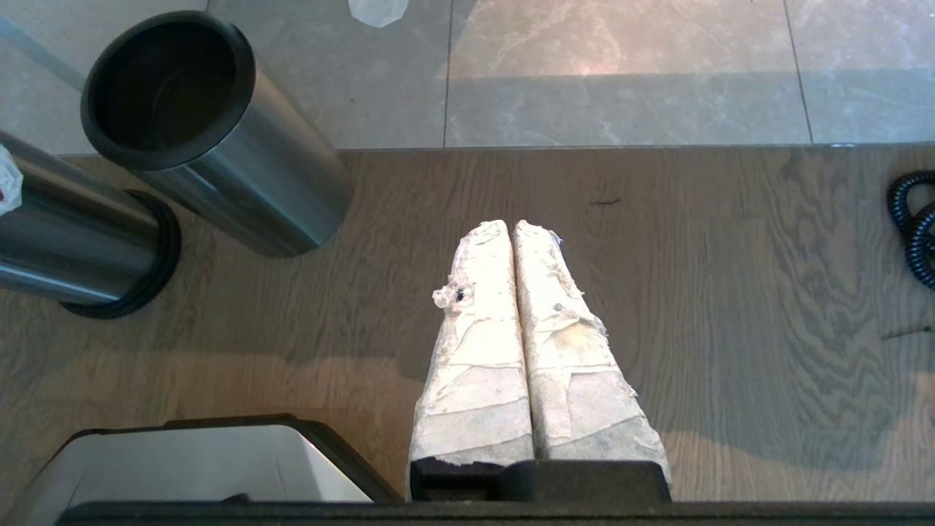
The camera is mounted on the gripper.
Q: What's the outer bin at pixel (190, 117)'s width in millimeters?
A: 194 millimetres
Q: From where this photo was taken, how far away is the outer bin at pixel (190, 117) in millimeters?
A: 632 millimetres
